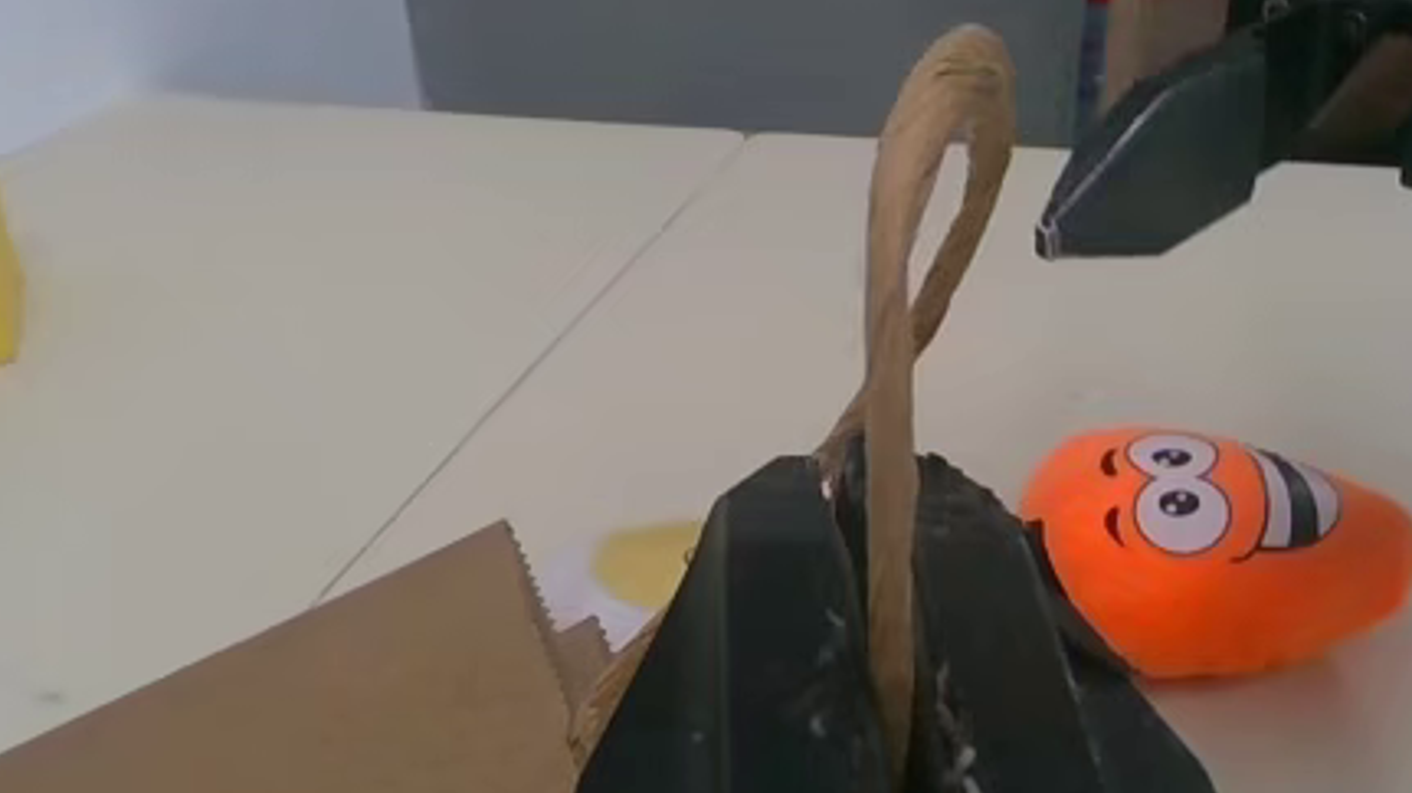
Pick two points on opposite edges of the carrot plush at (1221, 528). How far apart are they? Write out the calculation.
Actual span ≈ 5.4 cm
Opposite edges: (1221, 440), (1221, 676)
Apparent span = 676 − 440 = 236 px
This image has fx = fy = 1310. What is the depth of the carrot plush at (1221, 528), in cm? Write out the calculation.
Depth = focal length × actual span ÷ apparent span = 1310 × 5.4 ÷ 236 = 30.0 cm
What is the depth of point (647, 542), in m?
0.300
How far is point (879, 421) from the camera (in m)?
0.075
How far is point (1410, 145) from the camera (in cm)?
19.4
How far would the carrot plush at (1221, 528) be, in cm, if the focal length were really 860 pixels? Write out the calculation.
Depth = focal length × actual span ÷ apparent span = 860 × 5.4 ÷ 236 = 19.7 cm
